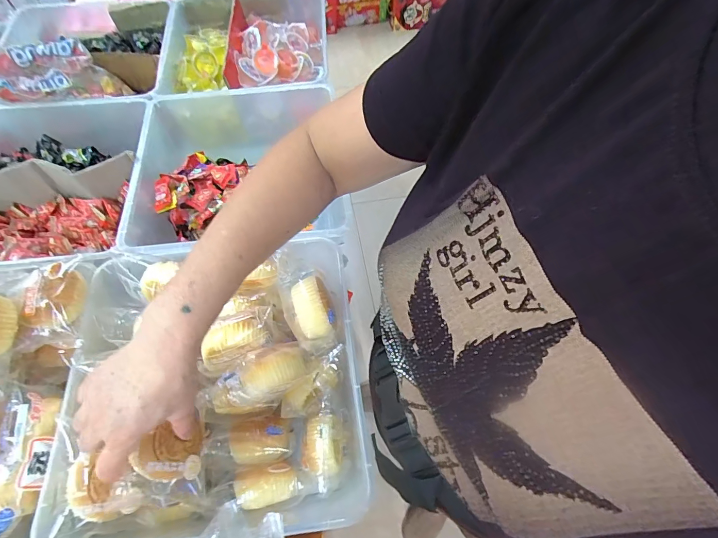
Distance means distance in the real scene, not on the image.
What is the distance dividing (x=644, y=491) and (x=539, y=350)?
6.7cm

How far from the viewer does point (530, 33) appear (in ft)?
0.61

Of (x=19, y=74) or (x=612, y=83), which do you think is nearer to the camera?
(x=612, y=83)

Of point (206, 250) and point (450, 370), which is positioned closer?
point (450, 370)

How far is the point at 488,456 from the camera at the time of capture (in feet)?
0.72

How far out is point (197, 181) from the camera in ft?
1.81

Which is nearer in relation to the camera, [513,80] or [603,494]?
[603,494]

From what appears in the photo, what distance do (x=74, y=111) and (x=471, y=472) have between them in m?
0.74

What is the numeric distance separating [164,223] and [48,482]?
13.74 inches

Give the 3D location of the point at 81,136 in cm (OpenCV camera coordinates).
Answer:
(-48.9, -23.2, 63.4)

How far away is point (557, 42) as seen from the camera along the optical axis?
177mm

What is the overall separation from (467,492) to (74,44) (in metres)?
0.82

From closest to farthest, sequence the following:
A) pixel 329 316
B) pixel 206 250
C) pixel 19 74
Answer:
pixel 206 250 < pixel 329 316 < pixel 19 74

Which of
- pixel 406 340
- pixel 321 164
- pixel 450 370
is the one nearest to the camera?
pixel 450 370

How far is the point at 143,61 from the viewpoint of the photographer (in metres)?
0.66

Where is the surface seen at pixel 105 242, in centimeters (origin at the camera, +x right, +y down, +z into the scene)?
(-35.4, -3.6, 50.4)

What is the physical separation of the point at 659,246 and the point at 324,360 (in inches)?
13.54

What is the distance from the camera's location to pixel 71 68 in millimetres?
603

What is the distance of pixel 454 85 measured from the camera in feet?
0.75

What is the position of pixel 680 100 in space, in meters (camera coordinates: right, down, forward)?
(0.116, -0.061, 0.141)

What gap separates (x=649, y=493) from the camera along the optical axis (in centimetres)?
15.8

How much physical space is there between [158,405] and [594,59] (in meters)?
0.34

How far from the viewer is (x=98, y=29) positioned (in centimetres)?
79.7
